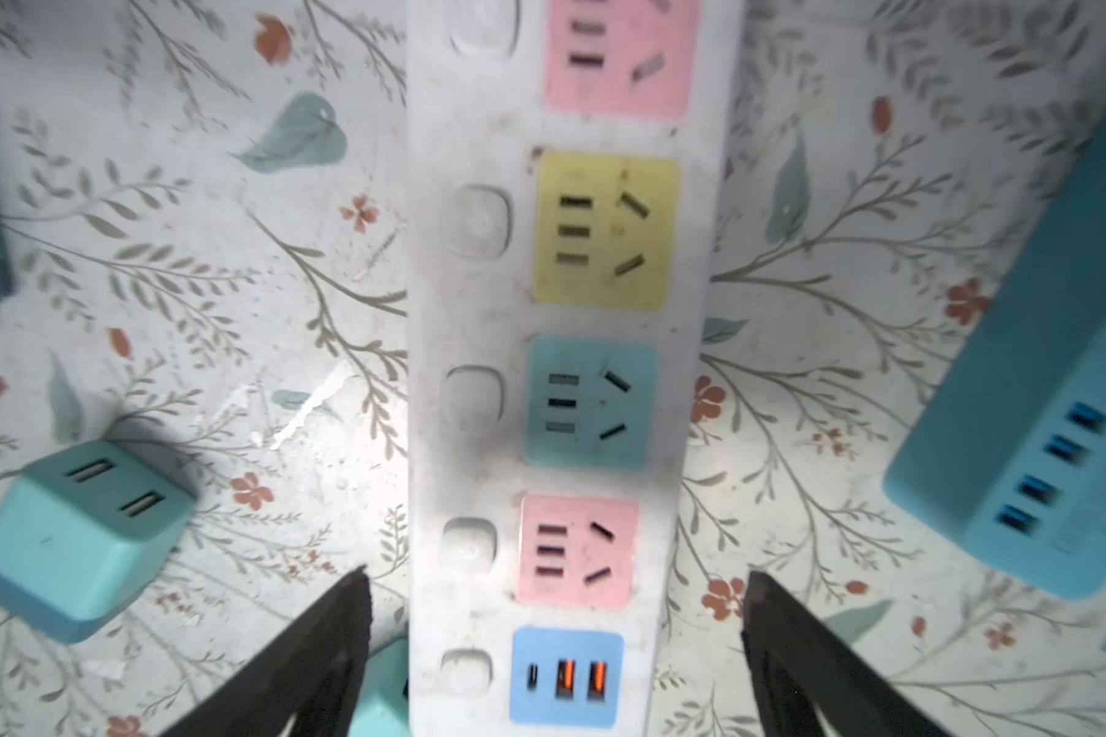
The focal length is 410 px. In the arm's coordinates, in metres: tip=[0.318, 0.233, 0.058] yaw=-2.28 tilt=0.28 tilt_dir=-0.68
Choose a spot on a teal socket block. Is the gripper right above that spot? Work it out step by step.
Teal socket block: pixel (1042, 460)
Where the gripper would land: (554, 528)
Error right in the picture ≈ 0.134 m
Error up in the picture ≈ 0.020 m
Picture right, in the arm's axes = (cos(yaw), sin(yaw)) = (cos(-2.28), sin(-2.28)) = (-0.651, -0.759)
Picture up, in the arm's axes = (-sin(yaw), cos(yaw)) = (0.759, -0.651)
Move = error right × picture right + error up × picture up = 0.134 × (-0.651, -0.759) + 0.020 × (0.759, -0.651) = (-0.072, -0.115) m
New position = tip + move = (0.318, 0.233) + (-0.072, -0.115) = (0.246, 0.118) m
Length of the move = √((-0.072)² + (-0.115)²) = 0.136 m
Lined up (within 0.02 m)? 0.136 ≥ 0.02, so no
